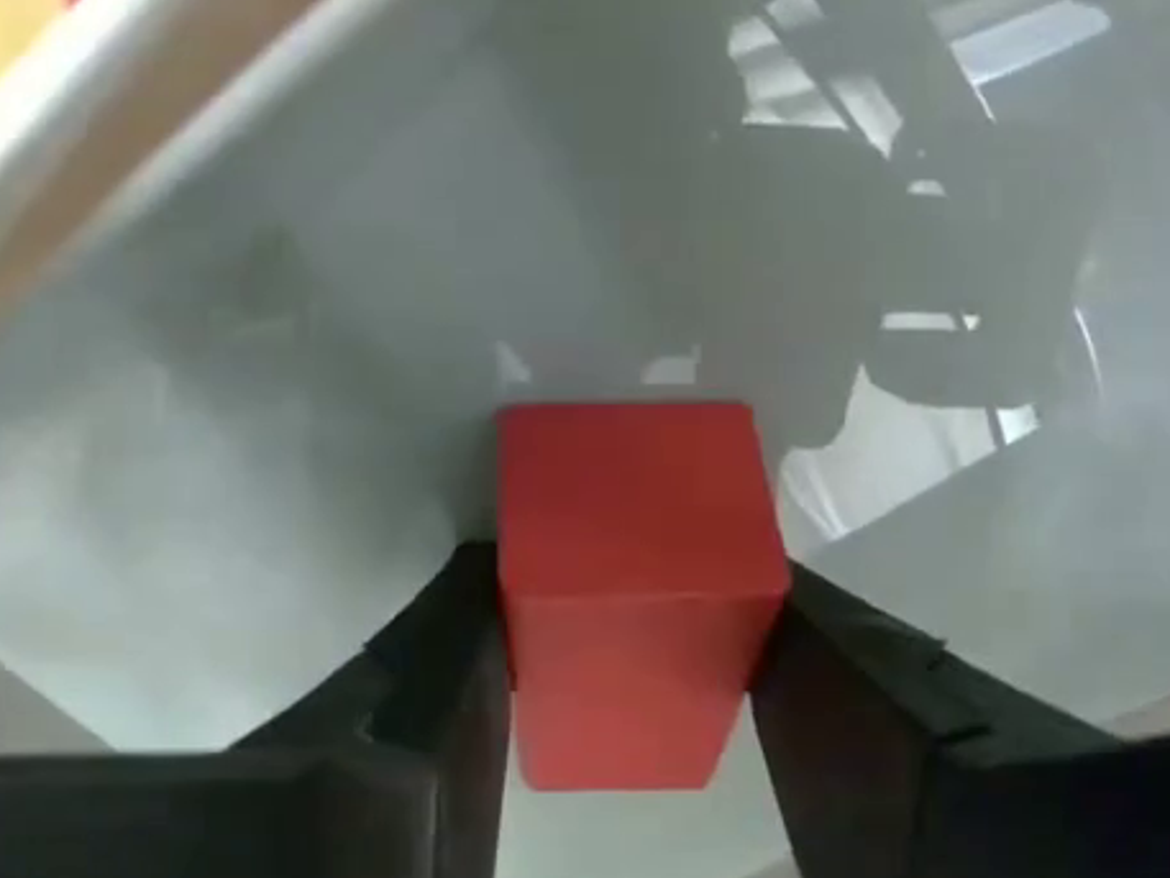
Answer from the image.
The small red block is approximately 1 inch in width.
